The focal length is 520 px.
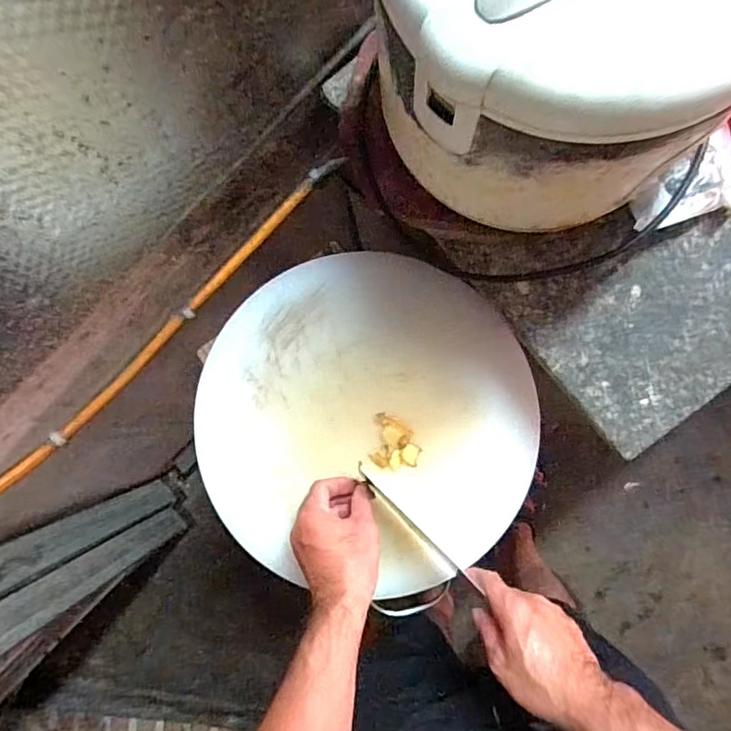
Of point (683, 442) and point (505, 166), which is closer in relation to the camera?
point (505, 166)

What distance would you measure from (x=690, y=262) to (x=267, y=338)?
0.422m

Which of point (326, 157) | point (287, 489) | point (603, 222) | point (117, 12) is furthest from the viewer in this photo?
point (326, 157)

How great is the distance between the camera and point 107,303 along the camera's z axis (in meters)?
0.548

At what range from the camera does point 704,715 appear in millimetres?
1182

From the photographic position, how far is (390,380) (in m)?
0.587

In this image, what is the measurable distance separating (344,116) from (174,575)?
3.929ft

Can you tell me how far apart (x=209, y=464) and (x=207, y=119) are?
338 mm

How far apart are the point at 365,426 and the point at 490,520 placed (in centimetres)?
17.2

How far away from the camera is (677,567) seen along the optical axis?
122.3cm

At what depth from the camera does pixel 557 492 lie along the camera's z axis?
122.1cm

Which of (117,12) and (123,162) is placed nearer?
(117,12)

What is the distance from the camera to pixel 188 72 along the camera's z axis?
0.403 metres

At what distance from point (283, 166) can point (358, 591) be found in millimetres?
471

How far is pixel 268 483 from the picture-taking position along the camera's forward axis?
560 millimetres

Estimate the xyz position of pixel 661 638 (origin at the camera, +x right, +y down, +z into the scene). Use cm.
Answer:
(68.0, 62.8, 120.4)

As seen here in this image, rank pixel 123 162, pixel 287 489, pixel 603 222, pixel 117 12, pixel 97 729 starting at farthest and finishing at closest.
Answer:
pixel 97 729 > pixel 287 489 > pixel 603 222 > pixel 123 162 > pixel 117 12

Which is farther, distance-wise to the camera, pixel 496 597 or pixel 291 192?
pixel 291 192

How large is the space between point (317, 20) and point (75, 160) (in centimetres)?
25.4

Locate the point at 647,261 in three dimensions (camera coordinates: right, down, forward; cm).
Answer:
(26.1, -9.6, 48.8)

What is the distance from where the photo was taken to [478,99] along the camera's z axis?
0.985 feet

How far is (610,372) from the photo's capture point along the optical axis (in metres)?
0.481

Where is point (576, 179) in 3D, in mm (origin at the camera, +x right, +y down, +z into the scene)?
(142, -125, 355)
